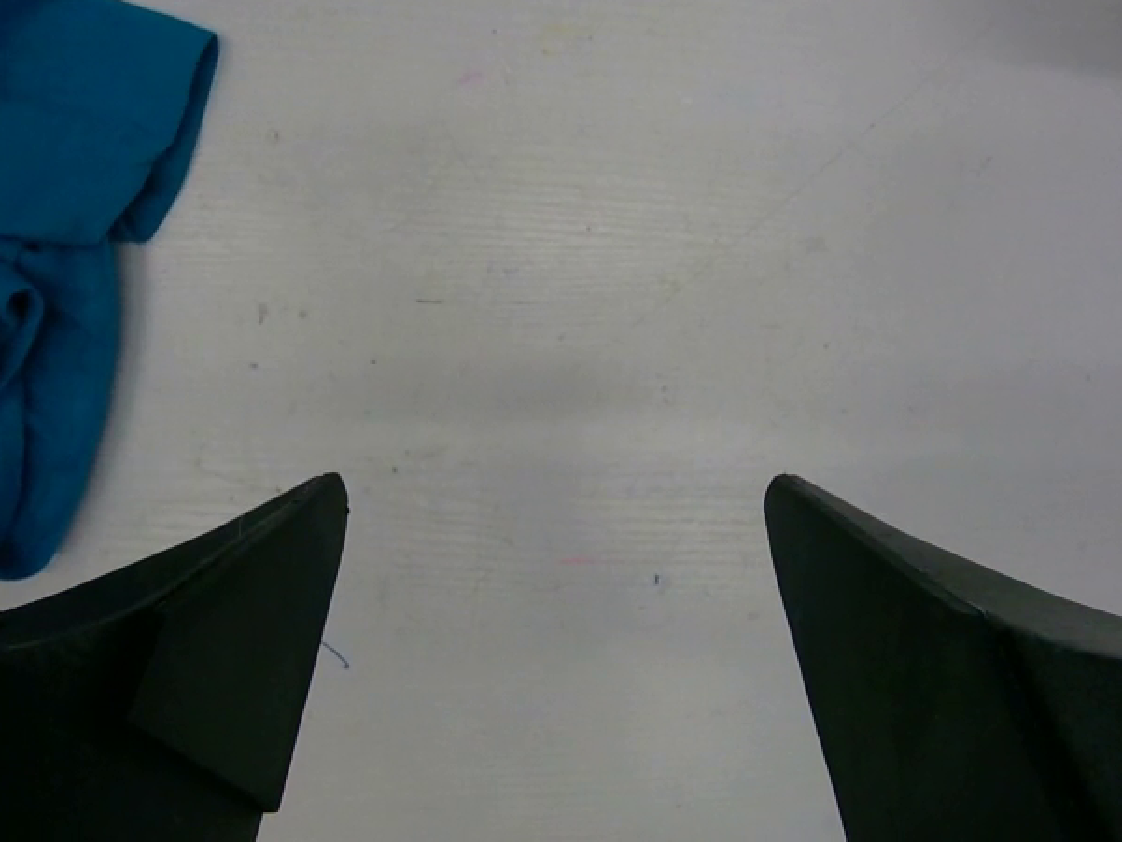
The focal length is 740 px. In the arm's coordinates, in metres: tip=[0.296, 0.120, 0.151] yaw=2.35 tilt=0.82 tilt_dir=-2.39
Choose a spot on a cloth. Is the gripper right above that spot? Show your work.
Cloth: at (81, 86)
Going straight down, the gripper lands at: (548, 432)
Offset right in the image ≈ -0.169 m
Offset up in the image ≈ 0.125 m
Image right, in the arm's axes = (cos(yaw), sin(yaw)) = (cos(2.35), sin(2.35)) = (-0.703, 0.711)
Image up, in the arm's axes = (-sin(yaw), cos(yaw)) = (-0.711, -0.703)
Move = offset right × image right + offset up × image up = -0.169 × (-0.703, 0.711) + 0.125 × (-0.711, -0.703) = (0.030, -0.208) m
Goal = tip + move = (0.296, 0.120) + (0.030, -0.208) = (0.326, -0.088) m
Length of the move = √(0.030² + (-0.208)²) = 0.210 m
Lined up (within 0.02 m)? 0.210 ≥ 0.02, so no
